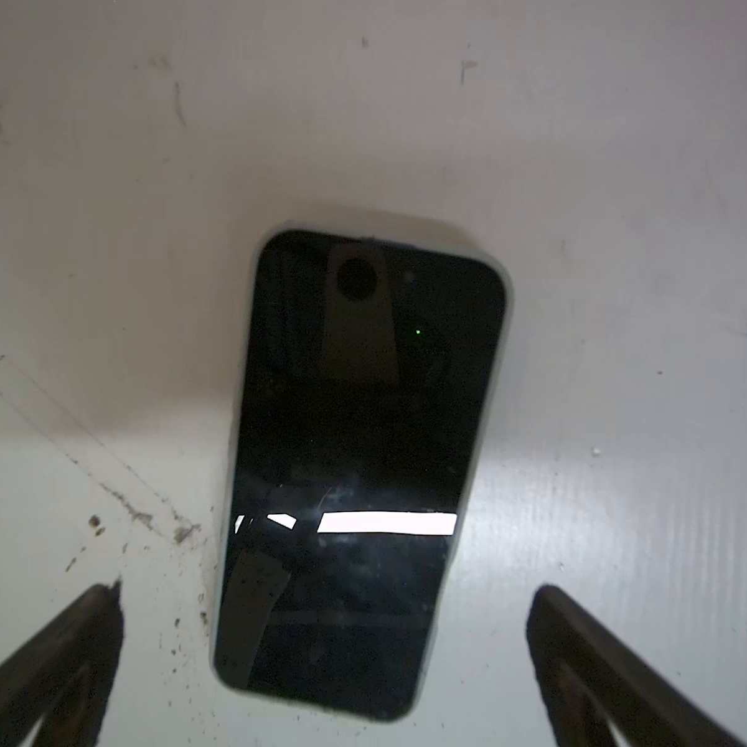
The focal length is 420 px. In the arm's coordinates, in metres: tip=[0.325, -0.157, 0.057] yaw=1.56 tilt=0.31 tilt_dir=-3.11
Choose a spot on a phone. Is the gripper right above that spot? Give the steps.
Phone: at (374, 333)
Spot straight below the gripper: (327, 518)
Offset right in the picture ≈ 0.014 m
Offset up in the picture ≈ 0.056 m
Picture right, in the arm's axes = (cos(yaw), sin(yaw)) = (cos(1.56), sin(1.56)) = (0.011, 1.000)
Picture up, in the arm's axes = (-sin(yaw), cos(yaw)) = (-1.000, 0.011)
Move = offset right * picture right + offset up * picture up = 0.014 * (0.011, 1.000) + 0.056 * (-1.000, 0.011) = (-0.056, 0.015) m
Goal = tip + move = (0.325, -0.157) + (-0.056, 0.015) = (0.269, -0.142) m
Length of the move = sqrt((-0.056)^2 + 0.015^2) = 0.058 m
Lined up (within 0.02 m)? 0.058 >= 0.02, so no
